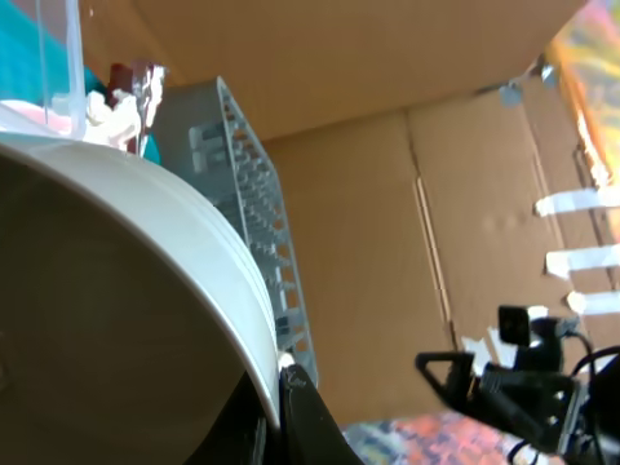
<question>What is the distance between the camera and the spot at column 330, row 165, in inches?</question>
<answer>45.9</answer>
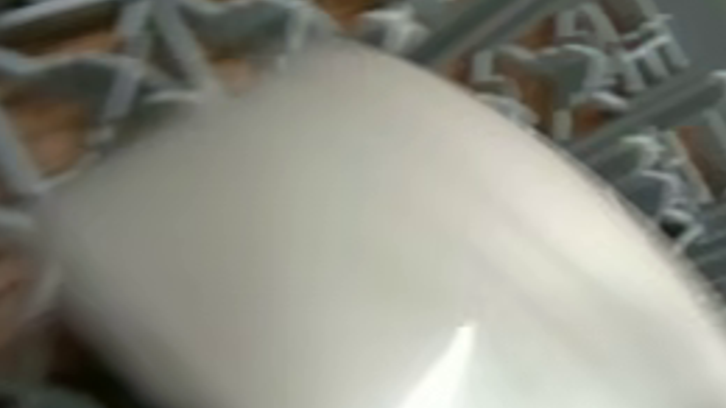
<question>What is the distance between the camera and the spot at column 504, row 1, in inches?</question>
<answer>9.9</answer>
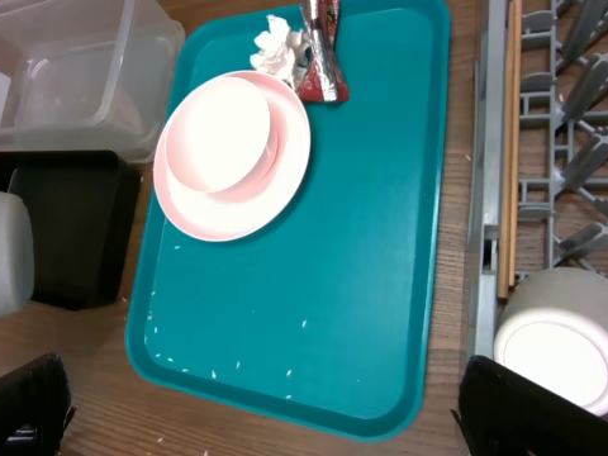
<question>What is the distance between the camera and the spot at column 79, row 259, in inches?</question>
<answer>19.1</answer>
